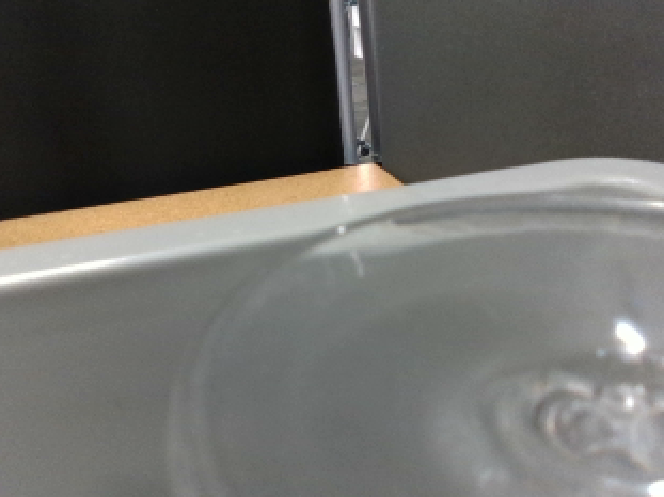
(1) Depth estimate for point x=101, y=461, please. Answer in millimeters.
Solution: In this image, the depth of point x=101, y=461 is roughly 128 mm.
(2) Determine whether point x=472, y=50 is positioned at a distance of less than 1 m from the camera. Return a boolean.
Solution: true
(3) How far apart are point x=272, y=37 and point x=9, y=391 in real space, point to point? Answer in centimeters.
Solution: The straight-line distance between point x=272, y=37 and point x=9, y=391 is 64.3 cm.
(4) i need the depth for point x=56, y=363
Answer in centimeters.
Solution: Seen from the camera, point x=56, y=363 lies at a depth of 11.9 cm.
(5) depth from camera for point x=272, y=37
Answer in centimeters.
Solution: Point x=272, y=37 sits 70.9 cm from the camera.
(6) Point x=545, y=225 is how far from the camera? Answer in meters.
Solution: The distance between the lens and point x=545, y=225 is 0.141 m.
